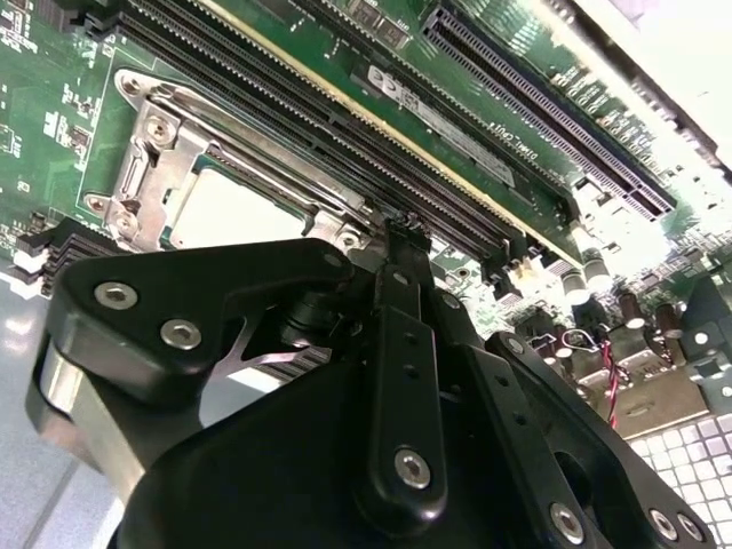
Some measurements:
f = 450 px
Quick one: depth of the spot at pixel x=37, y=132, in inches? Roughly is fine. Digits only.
6
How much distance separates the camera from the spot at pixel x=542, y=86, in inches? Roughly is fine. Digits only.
4
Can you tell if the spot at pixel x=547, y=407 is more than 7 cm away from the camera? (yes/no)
yes
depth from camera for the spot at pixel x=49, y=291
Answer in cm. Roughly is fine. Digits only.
19
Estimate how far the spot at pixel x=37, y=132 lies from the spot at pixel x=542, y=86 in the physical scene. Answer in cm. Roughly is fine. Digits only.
16
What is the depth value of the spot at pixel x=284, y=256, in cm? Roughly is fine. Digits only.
10
